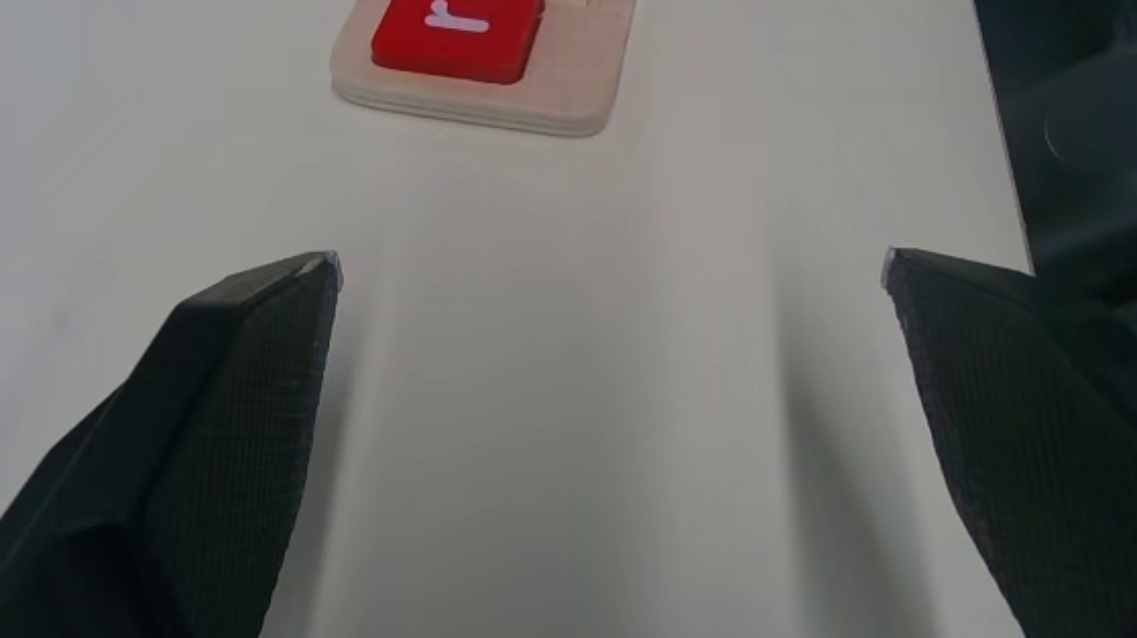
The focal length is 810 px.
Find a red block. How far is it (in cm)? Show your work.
Position in the image: (460, 19)
Endpoints: (390, 10), (533, 30)
Apparent size = sqrt((533 - 390)^2 + (30 - 10)^2) = 144 px
Real size: about 3.3 cm
Distance from the camera = focal length * real size / apparent size = 810 * 3.3 / 144 = 18.6 cm
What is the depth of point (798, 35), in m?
0.196
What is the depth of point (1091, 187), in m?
0.334
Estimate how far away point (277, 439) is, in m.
0.082
